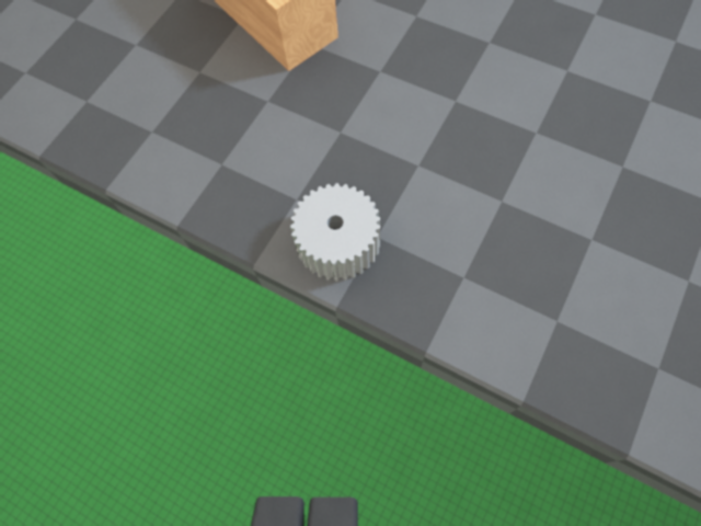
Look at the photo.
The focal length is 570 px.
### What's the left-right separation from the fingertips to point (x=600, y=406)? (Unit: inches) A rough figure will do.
5 in to the right

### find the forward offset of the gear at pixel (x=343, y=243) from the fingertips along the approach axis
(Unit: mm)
approx. 177 mm

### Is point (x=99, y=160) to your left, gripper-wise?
yes

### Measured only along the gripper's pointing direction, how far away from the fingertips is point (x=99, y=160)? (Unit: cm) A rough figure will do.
approx. 24 cm

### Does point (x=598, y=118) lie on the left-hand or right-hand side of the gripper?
right

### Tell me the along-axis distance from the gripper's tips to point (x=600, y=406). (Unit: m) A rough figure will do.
approx. 0.14 m

